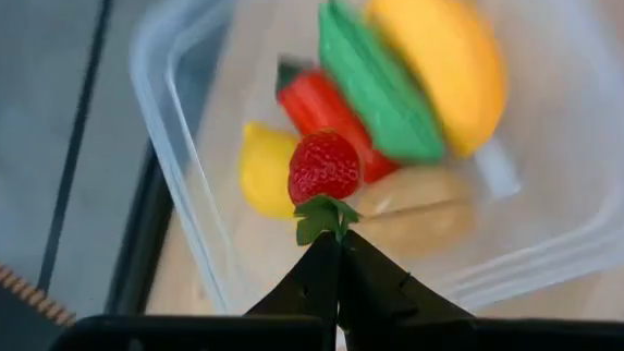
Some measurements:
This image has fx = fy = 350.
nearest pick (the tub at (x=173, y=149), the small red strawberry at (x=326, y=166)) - The small red strawberry
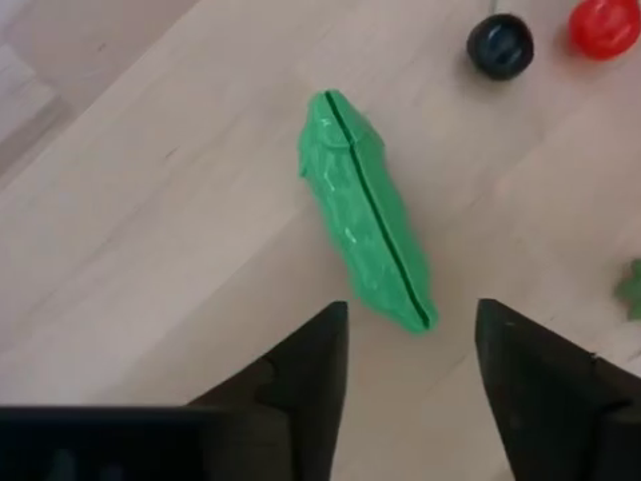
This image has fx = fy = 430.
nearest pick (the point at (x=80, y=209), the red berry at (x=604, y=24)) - The red berry at (x=604, y=24)
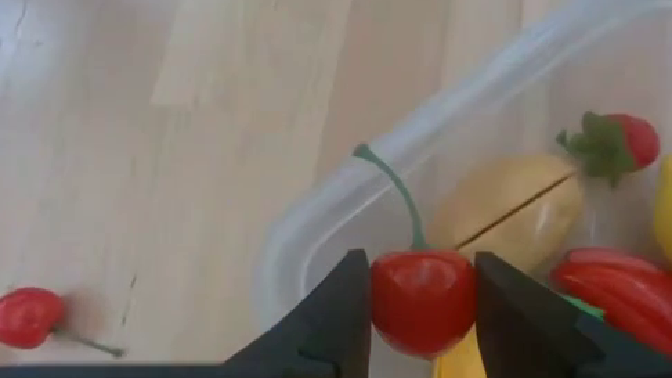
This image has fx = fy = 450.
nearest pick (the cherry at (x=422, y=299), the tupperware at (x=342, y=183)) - The cherry
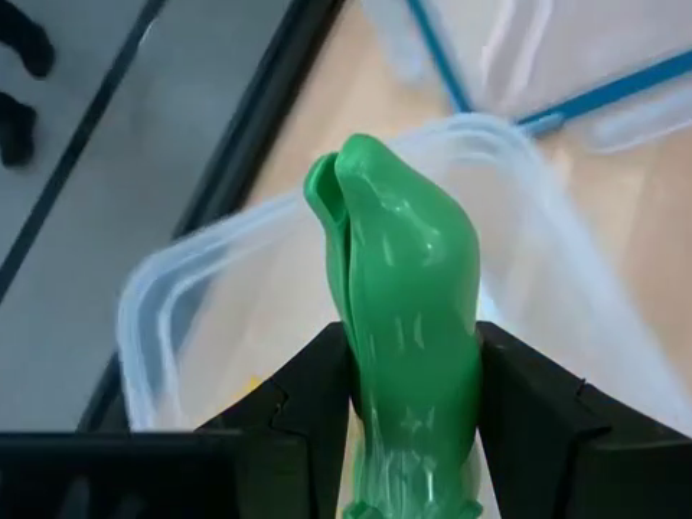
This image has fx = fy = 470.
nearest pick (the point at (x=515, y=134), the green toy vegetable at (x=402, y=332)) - The green toy vegetable at (x=402, y=332)
